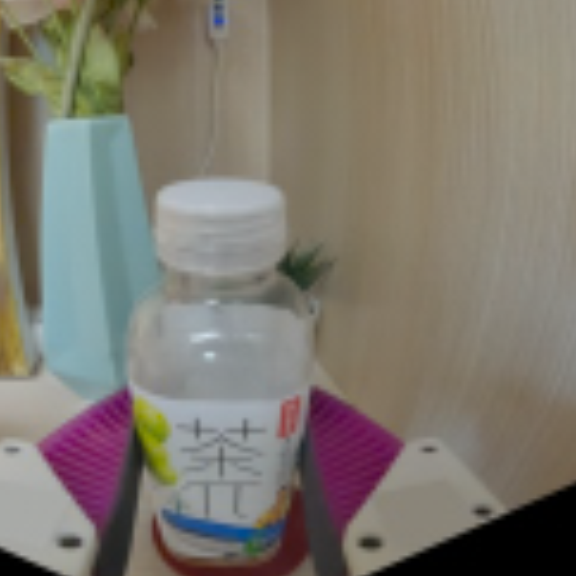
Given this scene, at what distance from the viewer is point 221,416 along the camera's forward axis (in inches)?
4.16

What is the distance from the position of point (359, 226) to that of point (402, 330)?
7.5 cm

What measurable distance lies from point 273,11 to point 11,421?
1.366 feet

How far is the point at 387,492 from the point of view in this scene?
9.0cm

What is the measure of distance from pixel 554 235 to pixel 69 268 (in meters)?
0.245

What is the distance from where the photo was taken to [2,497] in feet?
0.231

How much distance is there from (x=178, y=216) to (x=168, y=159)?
0.289 metres

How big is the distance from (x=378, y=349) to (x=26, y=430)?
0.246 meters

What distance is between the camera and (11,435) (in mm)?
232

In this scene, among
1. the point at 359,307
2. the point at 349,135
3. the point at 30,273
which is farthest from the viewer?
the point at 30,273

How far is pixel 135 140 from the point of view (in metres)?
0.340

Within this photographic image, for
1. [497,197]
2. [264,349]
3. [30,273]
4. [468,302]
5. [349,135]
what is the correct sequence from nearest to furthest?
1. [264,349]
2. [497,197]
3. [468,302]
4. [349,135]
5. [30,273]

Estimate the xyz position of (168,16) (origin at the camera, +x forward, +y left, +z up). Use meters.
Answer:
(0.306, 0.100, 0.243)

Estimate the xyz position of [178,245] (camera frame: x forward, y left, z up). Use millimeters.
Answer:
(102, 27, 11)

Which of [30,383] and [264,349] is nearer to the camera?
[264,349]

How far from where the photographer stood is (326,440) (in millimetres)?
120

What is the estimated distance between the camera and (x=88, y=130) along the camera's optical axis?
7.73 inches

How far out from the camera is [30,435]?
23.7 cm

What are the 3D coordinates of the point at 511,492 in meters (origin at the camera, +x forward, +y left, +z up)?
(0.154, -0.110, -0.100)

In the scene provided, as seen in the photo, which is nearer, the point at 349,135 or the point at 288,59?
the point at 349,135

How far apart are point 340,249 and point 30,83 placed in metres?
0.236

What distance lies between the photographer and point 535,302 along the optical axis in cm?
14.6

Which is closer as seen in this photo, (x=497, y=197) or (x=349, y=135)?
(x=497, y=197)
